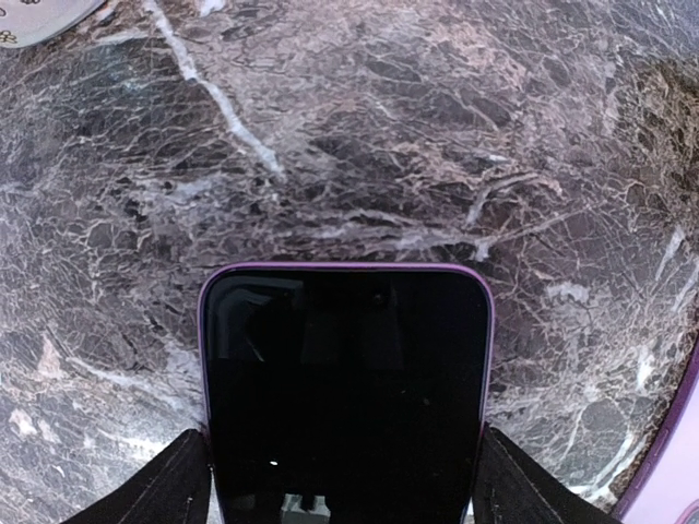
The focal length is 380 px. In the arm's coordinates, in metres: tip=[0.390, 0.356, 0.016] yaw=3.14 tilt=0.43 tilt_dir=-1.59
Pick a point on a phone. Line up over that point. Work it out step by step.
Phone: at (344, 394)
Spot straight below the gripper: (340, 453)
Error right in the picture: about 0.001 m
Error up in the picture: about 0.020 m
Picture right, in the arm's axes = (cos(yaw), sin(yaw)) = (cos(3.14), sin(3.14)) = (-1.000, 0.002)
Picture up, in the arm's axes = (-sin(yaw), cos(yaw)) = (-0.002, -1.000)
Move = error right * picture right + error up * picture up = 0.001 * (-1.000, 0.002) + 0.020 * (-0.002, -1.000) = (-0.001, -0.020) m
Goal = tip + move = (0.390, 0.356) + (-0.001, -0.020) = (0.389, 0.336) m
Length of the move = sqrt((-0.001)^2 + (-0.020)^2) = 0.02002 m
Lined up before moving (within 0.02 m)? 0.02002 >= 0.02, so no
